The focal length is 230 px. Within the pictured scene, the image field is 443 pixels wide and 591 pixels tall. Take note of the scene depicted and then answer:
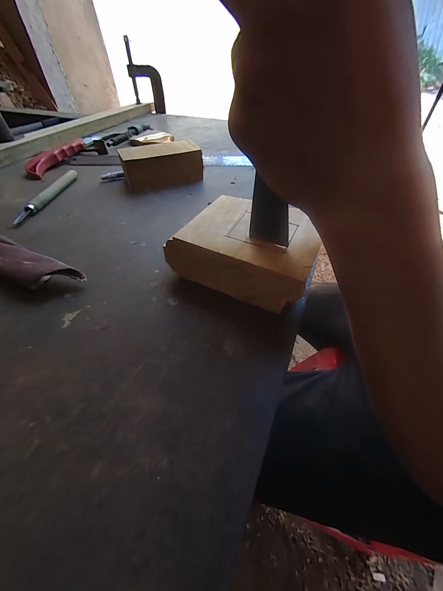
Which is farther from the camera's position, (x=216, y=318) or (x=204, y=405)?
(x=216, y=318)

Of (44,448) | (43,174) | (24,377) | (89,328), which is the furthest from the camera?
(43,174)

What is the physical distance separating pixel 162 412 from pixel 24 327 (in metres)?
0.117

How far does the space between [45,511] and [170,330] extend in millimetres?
95

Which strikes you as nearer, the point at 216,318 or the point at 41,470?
the point at 41,470

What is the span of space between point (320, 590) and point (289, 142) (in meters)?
0.944

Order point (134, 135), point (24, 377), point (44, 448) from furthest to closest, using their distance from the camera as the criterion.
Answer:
point (134, 135), point (24, 377), point (44, 448)

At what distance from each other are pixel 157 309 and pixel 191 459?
9.4cm

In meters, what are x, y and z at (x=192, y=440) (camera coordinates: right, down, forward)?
(-0.014, 0.069, 0.109)

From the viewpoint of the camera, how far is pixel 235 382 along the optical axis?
0.126 meters

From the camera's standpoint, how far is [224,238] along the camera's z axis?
0.160 m

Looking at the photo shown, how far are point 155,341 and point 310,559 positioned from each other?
2.769 ft

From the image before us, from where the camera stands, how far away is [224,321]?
0.516 ft

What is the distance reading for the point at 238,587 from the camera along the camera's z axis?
538 millimetres

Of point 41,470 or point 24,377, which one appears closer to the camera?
point 41,470

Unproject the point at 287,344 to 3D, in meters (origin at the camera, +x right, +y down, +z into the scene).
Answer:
(0.041, 0.031, 0.143)

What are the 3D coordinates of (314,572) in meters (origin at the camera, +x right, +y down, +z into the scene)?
(0.236, 0.705, 0.582)

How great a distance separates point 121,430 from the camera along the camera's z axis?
112 mm

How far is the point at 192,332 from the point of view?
0.151m

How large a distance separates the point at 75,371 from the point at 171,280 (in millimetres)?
88

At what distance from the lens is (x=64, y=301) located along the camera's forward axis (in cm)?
17.2

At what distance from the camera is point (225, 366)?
0.133m

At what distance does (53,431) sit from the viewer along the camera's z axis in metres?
0.113
